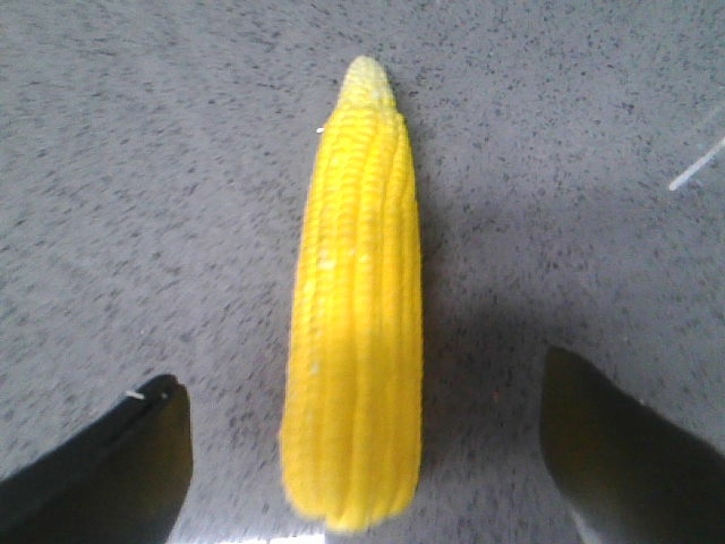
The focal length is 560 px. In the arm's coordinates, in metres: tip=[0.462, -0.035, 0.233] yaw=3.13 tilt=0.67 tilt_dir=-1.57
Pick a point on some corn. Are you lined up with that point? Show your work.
Corn: at (351, 422)
Where the gripper would land if it went straight down: (374, 422)
Gap right in the image ≈ -0.008 m
Gap up in the image ≈ 0.000 m
Image right, in the arm's axes = (cos(yaw), sin(yaw)) = (cos(3.13), sin(3.13)) = (-1.000, 0.012)
Image up, in the arm's axes = (-sin(yaw), cos(yaw)) = (-0.012, -1.000)
Move = gap right × image right + gap up × image up = -0.008 × (-1.000, 0.012) + 0.000 × (-0.012, -1.000) = (0.008, 0.000) m
Goal = tip + move = (0.462, -0.035) + (0.008, 0.000) = (0.470, -0.035) m
Length of the move = √(0.008² + 0.000²) = 0.008 m
Lined up (within 0.02 m)? 0.008 < 0.02, so yes
